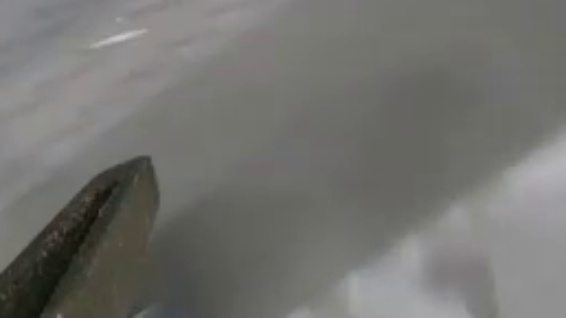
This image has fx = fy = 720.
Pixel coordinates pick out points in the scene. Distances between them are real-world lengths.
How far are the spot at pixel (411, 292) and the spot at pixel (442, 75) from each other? 8.6 centimeters.
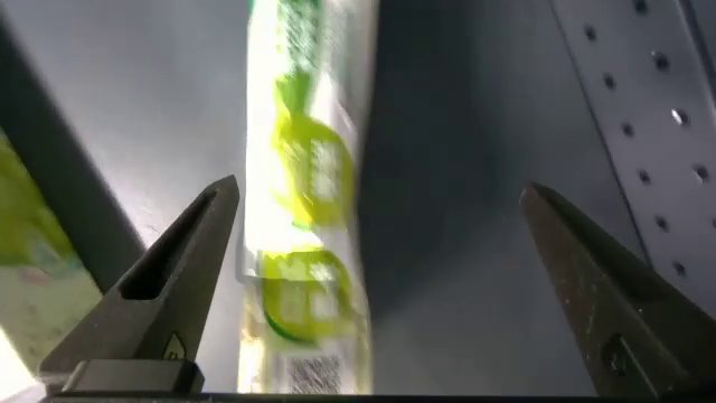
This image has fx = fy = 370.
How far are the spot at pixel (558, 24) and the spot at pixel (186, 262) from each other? 20.6 centimeters.
